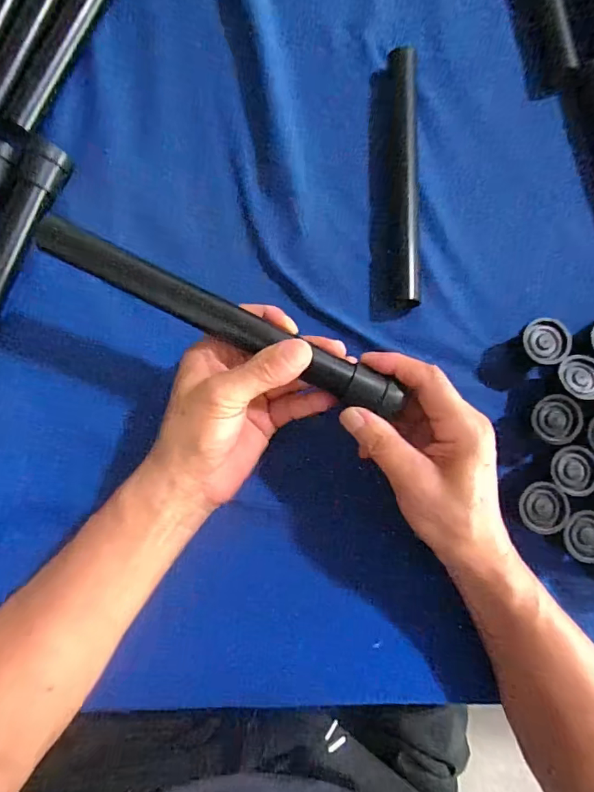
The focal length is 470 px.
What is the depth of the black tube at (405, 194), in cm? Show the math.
Opposite edges: (401, 47), (406, 309)
Physical span ≈ 21.6 cm
Apparent span = √((406 − 401)² + (309 − 47)²) = 262 px
Distance = focal length × physical span ÷ apparent span = 470 × 21.6 ÷ 262 = 38.7 cm
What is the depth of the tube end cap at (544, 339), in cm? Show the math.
Opposite edges: (521, 342), (572, 342)
Physical span ≈ 3.8 cm
Apparent span = 572 − 521 = 51 px
Distance = focal length × physical span ÷ apparent span = 470 × 3.8 ÷ 51 = 35.0 cm
